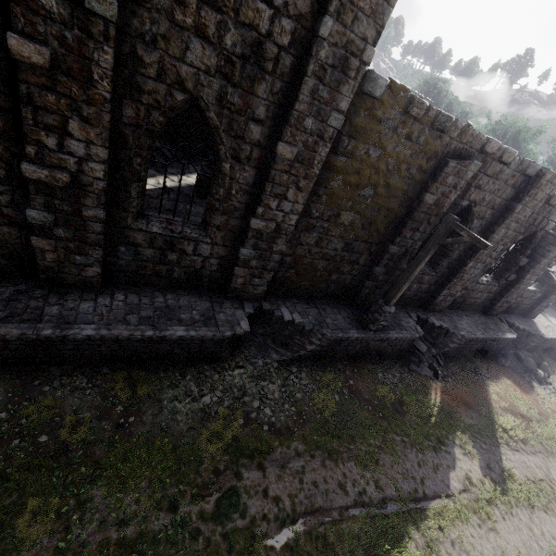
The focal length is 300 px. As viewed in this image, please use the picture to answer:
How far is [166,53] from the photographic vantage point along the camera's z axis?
5482 millimetres

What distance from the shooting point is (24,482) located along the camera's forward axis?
5.14 meters

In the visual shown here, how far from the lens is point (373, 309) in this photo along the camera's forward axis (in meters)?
10.8

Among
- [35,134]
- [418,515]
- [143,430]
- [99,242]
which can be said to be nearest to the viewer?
[35,134]

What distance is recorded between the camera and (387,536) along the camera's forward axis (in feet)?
20.7

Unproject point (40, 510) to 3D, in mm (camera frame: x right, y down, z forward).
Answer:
(-3958, 3876, 4923)

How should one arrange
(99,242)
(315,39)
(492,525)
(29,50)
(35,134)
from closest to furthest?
(29,50), (35,134), (315,39), (99,242), (492,525)

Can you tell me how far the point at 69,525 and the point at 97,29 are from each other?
809 centimetres

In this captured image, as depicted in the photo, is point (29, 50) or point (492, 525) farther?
point (492, 525)

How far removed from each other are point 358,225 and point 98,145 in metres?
7.30

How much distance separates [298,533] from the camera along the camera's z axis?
6.07 m

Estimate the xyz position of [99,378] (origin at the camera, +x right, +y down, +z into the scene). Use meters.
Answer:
(-4.23, 2.40, 7.05)

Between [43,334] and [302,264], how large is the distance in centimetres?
710

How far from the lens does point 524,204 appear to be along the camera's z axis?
36.7 ft

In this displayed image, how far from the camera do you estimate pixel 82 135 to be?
5.62 meters

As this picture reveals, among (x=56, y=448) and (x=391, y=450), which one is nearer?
(x=56, y=448)

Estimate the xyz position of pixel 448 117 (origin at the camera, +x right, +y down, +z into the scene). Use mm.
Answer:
(4679, -4383, 8138)

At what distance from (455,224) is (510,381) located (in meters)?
11.7

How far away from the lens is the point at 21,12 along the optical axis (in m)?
4.46

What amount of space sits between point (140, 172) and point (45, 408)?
5314 millimetres

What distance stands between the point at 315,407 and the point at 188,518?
14.3 feet

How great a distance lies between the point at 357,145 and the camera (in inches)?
310

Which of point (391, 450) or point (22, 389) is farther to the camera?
point (391, 450)
